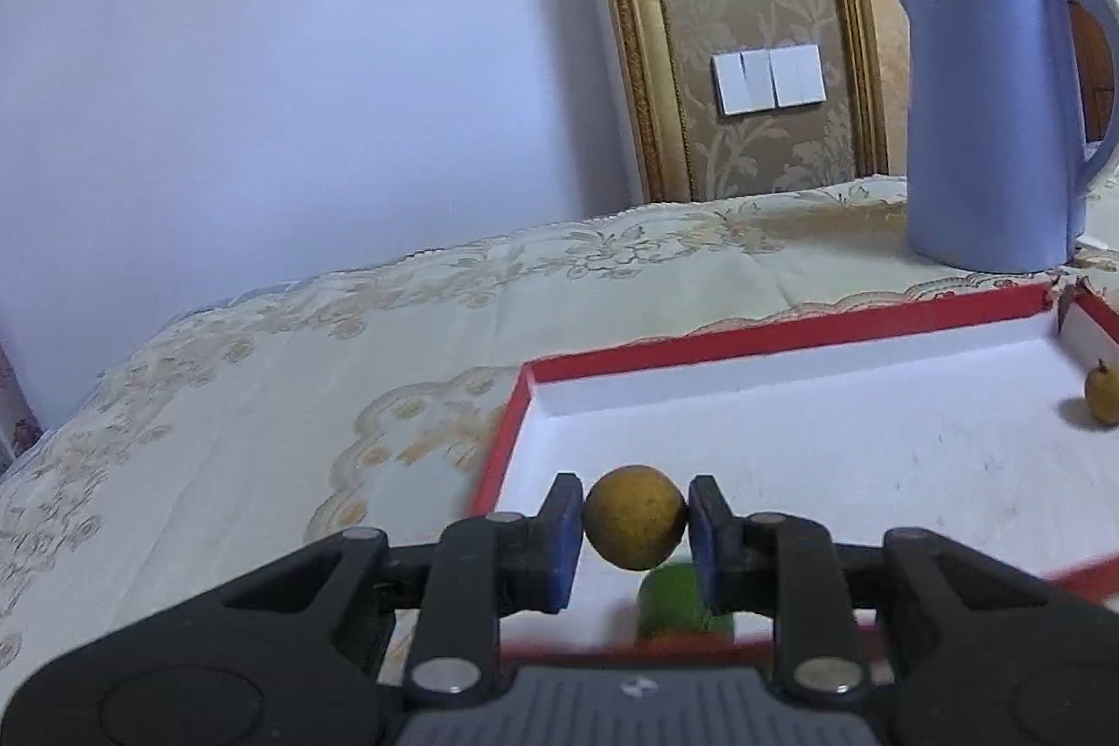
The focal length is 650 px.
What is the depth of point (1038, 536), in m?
0.21
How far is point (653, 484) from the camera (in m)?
0.14
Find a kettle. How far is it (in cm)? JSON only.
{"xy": [1003, 173], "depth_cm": 39.3}
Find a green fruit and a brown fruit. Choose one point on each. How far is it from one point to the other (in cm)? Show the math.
Green fruit: at (667, 600), depth: about 19.1 cm
Brown fruit: at (634, 509), depth: about 13.3 cm
Gap across the image: about 4.8 cm
Depth gap = 19.1 - 13.3 = 5.8 cm
Distance = sqrt(gap across the image^2 + depth gap^2) = sqrt(4.8^2 + 5.8^2) = 7.5 cm
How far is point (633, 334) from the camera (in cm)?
42.9
